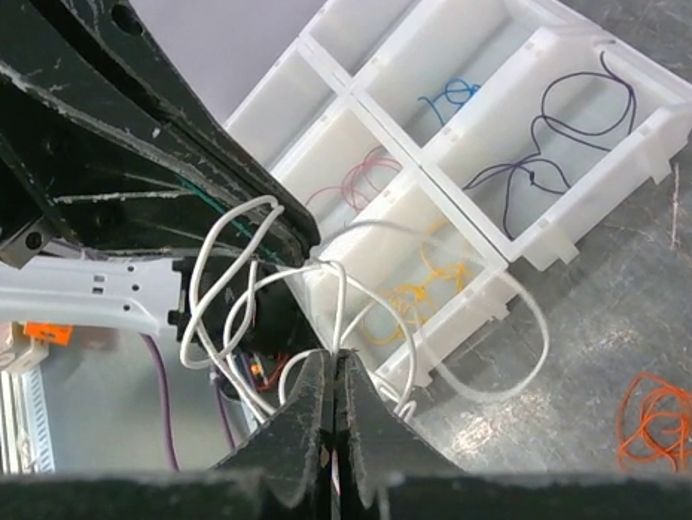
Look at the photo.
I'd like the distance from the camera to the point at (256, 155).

0.692 metres

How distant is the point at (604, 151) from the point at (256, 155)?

0.383 metres

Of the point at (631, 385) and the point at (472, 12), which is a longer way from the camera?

the point at (472, 12)

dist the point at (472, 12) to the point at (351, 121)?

0.148 metres

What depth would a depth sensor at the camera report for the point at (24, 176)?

0.171 metres

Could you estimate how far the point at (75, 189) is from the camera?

0.181 metres

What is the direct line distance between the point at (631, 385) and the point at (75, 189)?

0.396 metres

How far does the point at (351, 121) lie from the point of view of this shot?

0.570 metres

